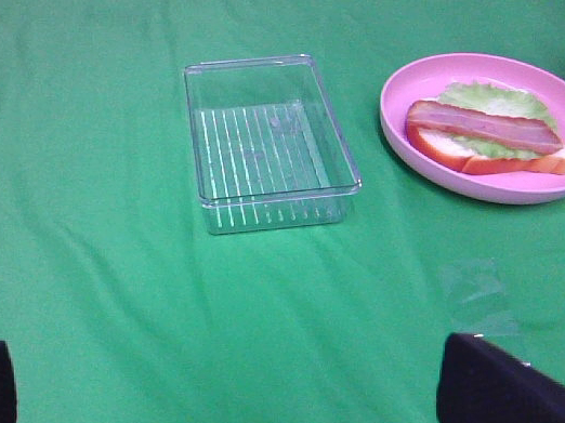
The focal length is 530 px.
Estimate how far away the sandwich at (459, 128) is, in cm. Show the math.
Actual size ≈ 14.0 cm
Opposite edges: (405, 128), (556, 128)
Size in pixels = 556 − 405 = 151 px
Depth = focal length × actual size / size in pixels = 530 × 14.0 / 151 = 49.1 cm
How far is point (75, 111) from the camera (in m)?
0.569
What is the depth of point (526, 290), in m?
0.425
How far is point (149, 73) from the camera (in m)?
0.615
